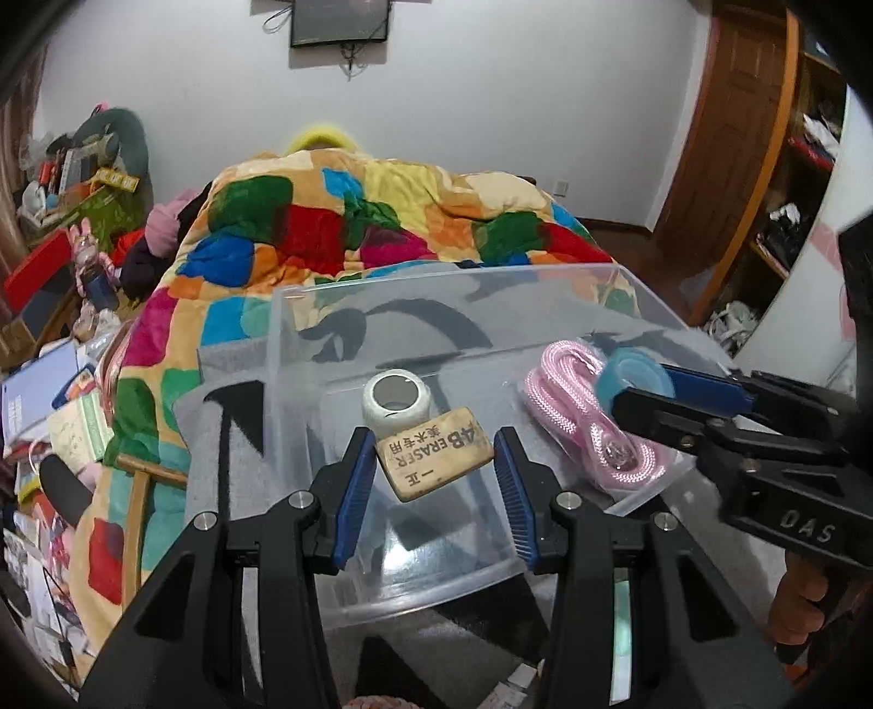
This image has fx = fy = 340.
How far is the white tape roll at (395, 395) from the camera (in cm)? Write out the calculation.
Actual size ≈ 3.8 cm
Edge pixels: (363, 412), (427, 388)
Size in the image = √((427 - 363)² + (412 - 388)²) = 68 px
Distance from the camera = focal length × actual size / size in the image = 340 × 3.8 / 68 = 19.0 cm
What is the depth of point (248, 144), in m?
1.11
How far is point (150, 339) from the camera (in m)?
0.34
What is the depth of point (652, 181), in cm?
173.1
